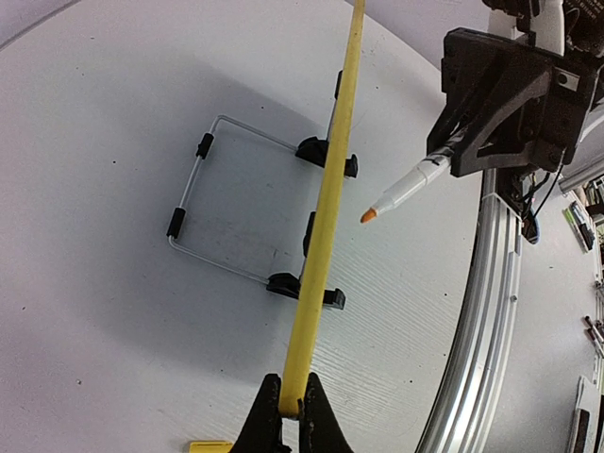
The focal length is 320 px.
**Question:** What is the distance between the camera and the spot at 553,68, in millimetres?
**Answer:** I'd estimate 125 mm.

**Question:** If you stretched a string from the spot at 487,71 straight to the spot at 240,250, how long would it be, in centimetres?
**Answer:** Close to 24.6 cm.

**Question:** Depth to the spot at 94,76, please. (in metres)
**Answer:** 0.304 m or so.

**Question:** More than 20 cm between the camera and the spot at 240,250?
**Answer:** yes

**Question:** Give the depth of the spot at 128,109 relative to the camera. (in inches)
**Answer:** The camera is 12.1 in from the spot at 128,109.

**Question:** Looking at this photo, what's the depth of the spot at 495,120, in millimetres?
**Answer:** Depth: 129 mm.

